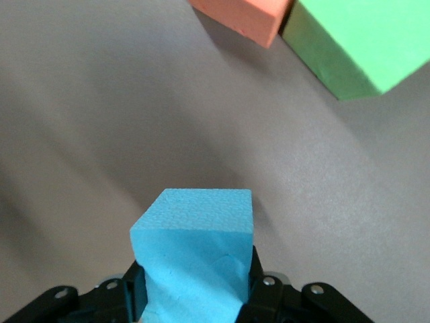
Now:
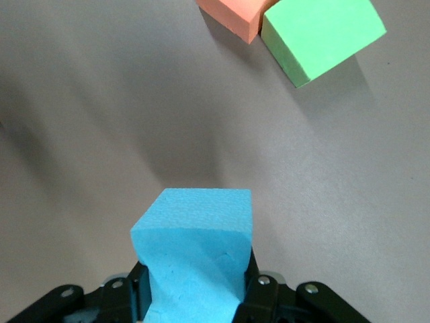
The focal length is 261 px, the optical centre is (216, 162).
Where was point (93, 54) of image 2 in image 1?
[58, 86]
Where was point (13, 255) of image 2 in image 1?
out of view
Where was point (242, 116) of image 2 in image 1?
[267, 146]
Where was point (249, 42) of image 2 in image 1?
[268, 46]
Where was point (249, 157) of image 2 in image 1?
[283, 200]
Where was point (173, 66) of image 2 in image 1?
[166, 89]
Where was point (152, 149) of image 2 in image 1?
[152, 202]
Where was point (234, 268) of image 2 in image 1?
moved
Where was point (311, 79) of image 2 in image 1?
[383, 88]
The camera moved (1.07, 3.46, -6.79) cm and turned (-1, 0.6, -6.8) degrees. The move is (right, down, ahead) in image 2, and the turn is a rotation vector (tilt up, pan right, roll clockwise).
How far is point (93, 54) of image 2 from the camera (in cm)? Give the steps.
Same point in image 1: (58, 86)
Lens distortion: small
Without the rotation = (58, 86) rotated by (1, -0.6, 6.8) degrees = (64, 62)
Parallax in x = 64 - 93 = -29 px
Pixels from centre = 64 - 216 = -152 px
Depth = (focal length * move right - pixels from centre * move ahead) / parallax = (261 * 1.07 - (-152) * (-6.79)) / (-29) = (279.27 - 1032.08) / (-29) = -752.81 / (-29) = 26.0 cm
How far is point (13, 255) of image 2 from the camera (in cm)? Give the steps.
Same point in image 1: out of view, so can't triangulate
Depth ~ 32.0 cm
